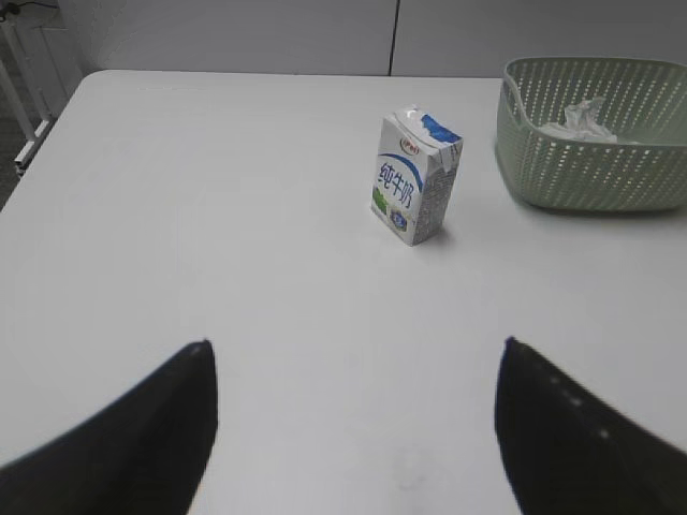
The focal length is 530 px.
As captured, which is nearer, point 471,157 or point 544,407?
point 544,407

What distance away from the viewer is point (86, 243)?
0.468 meters

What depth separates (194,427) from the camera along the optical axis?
10.5 centimetres

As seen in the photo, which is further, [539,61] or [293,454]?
[539,61]

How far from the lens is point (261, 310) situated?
1.391 feet

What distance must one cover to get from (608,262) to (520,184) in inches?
4.24

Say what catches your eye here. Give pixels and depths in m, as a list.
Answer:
- carton (418,178): 0.435 m

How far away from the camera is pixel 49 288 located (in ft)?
1.407

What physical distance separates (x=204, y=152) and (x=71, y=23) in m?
0.274

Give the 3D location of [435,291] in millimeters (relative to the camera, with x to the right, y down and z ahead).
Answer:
(75, 42, 449)

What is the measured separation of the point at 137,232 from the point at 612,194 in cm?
44.0

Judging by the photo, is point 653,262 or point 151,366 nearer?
point 151,366

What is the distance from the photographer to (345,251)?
47.7 centimetres

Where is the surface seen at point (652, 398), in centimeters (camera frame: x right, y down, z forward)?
(22.2, 11.4, 38.7)

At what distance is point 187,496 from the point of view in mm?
103

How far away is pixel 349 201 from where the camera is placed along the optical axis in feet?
1.733

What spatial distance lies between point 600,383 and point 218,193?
37.5cm

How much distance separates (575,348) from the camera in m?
0.415
